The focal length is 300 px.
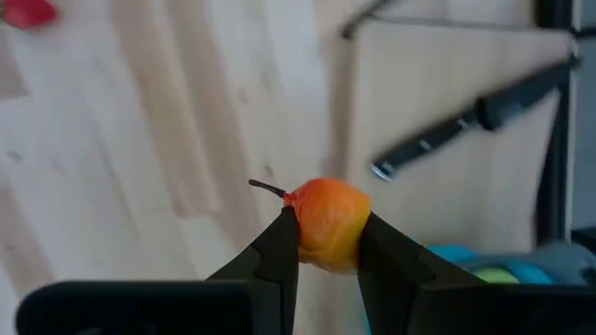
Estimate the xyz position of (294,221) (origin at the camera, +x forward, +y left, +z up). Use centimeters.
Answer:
(9.2, 0.1, -1.6)

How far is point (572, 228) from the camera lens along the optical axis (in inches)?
14.14

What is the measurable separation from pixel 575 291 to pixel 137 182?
324mm

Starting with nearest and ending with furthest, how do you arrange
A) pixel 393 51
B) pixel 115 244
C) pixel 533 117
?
pixel 393 51 → pixel 533 117 → pixel 115 244

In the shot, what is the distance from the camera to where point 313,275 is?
1.133 feet

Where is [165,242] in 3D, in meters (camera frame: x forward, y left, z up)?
(0.314, 0.139, -0.078)

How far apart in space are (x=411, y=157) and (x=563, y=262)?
5.32 inches

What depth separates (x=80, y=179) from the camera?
0.29m

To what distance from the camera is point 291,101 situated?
0.30 metres

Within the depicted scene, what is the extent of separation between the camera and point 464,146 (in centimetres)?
27.8

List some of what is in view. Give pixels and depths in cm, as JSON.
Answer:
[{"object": "dark stem", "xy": [266, 187], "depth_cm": 31.4}, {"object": "black-handled knife", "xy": [466, 121], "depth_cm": 26.4}]

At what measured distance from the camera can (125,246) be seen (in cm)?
31.0

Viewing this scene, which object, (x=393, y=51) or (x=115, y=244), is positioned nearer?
(x=393, y=51)

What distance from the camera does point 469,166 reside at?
28.5cm

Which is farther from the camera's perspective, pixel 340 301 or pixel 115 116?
pixel 340 301

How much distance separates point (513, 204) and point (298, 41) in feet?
0.88

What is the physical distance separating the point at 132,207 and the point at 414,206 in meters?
0.28

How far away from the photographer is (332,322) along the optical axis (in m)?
0.36
